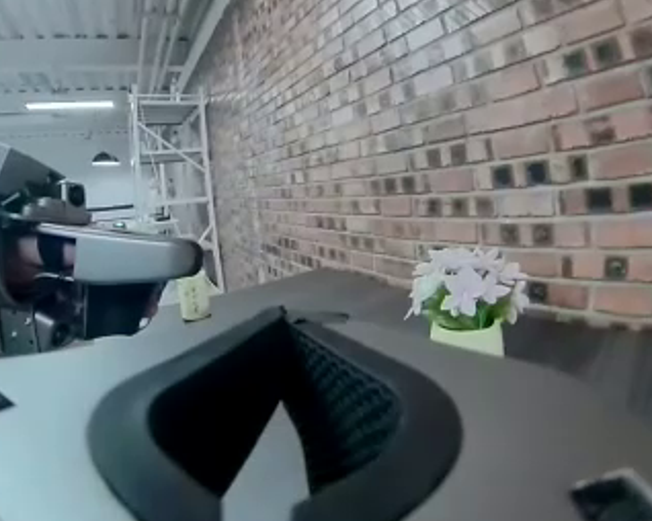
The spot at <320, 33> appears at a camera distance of 900 mm.
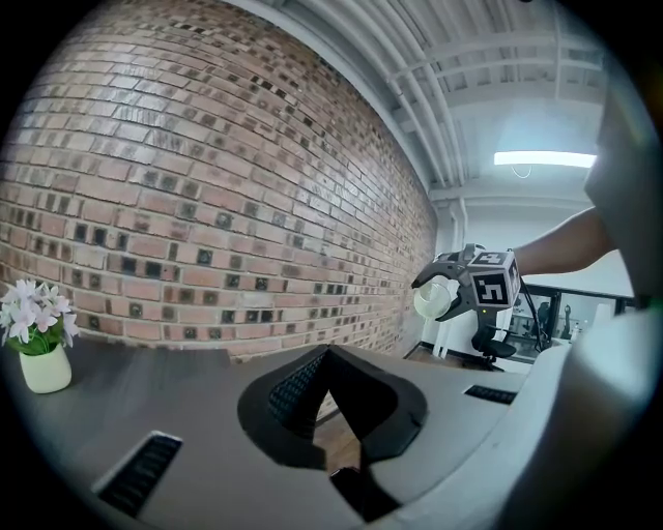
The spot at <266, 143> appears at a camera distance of 465 mm.
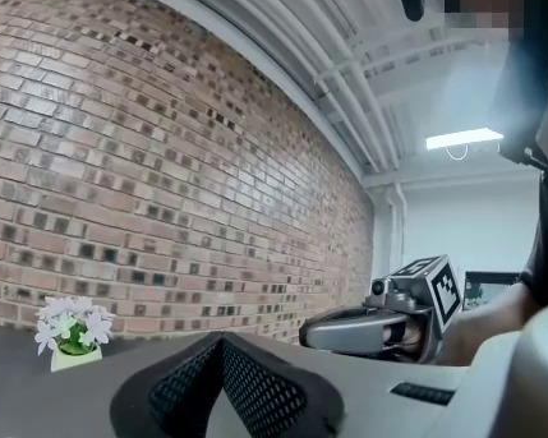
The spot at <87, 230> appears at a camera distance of 420 mm.
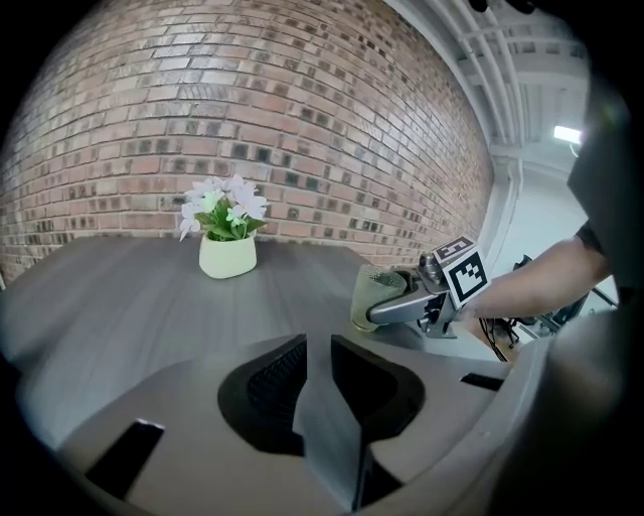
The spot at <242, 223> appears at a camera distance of 262 mm.
